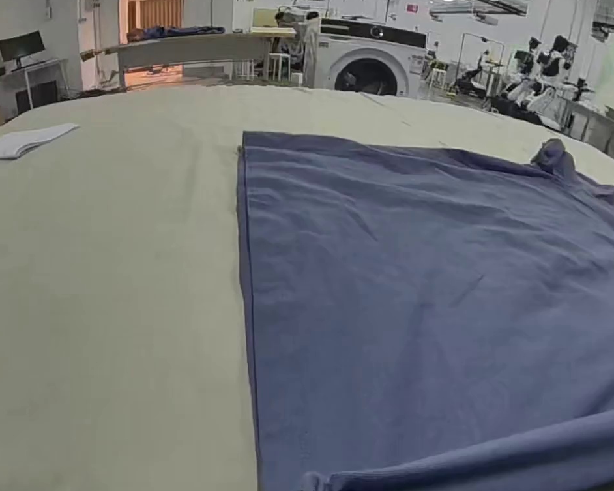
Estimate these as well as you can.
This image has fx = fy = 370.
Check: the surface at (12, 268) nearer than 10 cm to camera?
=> No.
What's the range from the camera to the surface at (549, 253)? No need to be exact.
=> 29 cm.
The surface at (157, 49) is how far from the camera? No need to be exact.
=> 157 cm.
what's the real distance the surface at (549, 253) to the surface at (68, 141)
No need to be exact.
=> 63 cm.
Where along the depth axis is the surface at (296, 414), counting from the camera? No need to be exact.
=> 15 cm.
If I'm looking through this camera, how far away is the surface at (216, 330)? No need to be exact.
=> 18 cm.
